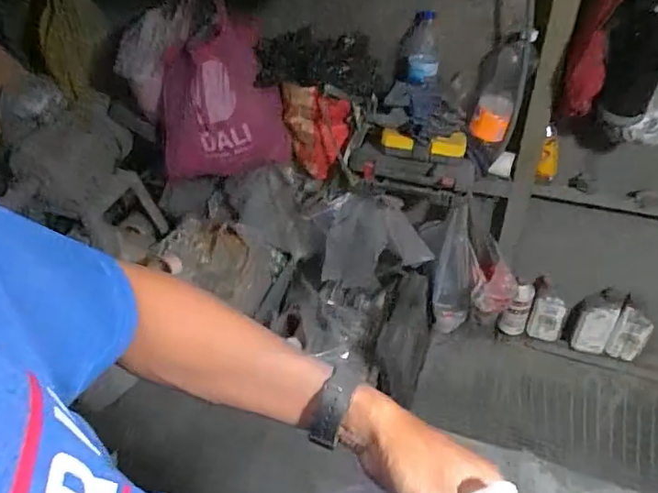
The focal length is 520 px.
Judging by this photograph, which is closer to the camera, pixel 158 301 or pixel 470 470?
pixel 470 470

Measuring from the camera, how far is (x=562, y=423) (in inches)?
57.80

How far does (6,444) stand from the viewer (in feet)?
0.715

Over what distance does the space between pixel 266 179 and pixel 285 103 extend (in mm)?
250

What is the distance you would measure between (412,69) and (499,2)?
240mm

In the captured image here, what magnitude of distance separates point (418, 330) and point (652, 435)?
668mm

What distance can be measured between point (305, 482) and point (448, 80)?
1.026 metres

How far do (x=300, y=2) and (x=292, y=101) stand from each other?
0.255 metres

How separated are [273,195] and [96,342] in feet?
3.526

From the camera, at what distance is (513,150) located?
122.2cm

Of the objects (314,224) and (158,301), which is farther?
(314,224)

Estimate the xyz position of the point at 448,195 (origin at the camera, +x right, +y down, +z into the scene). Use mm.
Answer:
(265, -113, 1145)

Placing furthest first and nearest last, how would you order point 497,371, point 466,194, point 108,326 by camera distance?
point 497,371 > point 466,194 > point 108,326

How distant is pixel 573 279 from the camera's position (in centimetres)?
153.4

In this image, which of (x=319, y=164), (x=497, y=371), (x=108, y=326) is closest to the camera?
(x=108, y=326)

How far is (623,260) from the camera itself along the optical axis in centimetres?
142.5

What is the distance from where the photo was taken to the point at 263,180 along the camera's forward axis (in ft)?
4.564

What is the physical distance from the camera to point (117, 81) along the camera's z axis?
4.200 ft

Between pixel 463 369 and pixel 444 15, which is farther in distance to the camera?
pixel 463 369

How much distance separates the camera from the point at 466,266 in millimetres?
1353

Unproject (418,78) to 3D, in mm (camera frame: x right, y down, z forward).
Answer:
(204, -386, 1185)

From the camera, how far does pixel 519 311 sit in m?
1.491

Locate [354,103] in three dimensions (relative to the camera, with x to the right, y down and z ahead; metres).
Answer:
(0.060, -0.331, 1.197)
